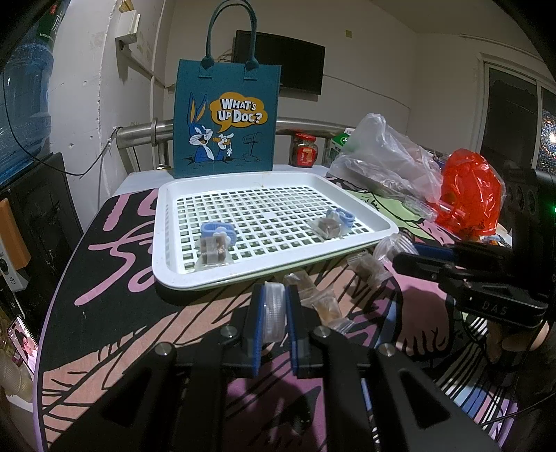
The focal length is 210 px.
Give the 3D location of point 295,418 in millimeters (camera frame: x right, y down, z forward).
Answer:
(14, 124, 104)

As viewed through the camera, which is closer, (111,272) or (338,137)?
(111,272)

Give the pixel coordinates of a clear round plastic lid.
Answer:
[275, 311]

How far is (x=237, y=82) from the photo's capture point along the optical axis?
413mm

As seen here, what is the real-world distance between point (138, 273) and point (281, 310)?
178 mm

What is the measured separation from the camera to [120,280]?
18.4 cm

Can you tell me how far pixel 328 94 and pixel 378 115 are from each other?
1531 millimetres

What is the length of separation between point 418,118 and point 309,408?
289.4cm

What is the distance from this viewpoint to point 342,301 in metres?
0.202

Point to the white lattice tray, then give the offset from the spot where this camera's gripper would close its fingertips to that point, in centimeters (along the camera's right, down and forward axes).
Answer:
(174, 275), offset (-8.4, -0.1, 3.1)

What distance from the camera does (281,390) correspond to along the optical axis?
12.2 cm

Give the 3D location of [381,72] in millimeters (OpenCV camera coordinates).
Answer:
(1122, -1722, 1567)

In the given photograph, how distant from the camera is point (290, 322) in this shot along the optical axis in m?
0.087

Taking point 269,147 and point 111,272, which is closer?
point 111,272

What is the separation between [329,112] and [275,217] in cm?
182.5

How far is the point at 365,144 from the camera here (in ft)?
1.569

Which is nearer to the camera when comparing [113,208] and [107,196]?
[113,208]

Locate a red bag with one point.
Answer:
(469, 191)

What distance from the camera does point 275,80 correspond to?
0.428 m

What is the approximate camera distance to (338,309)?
18.8 centimetres
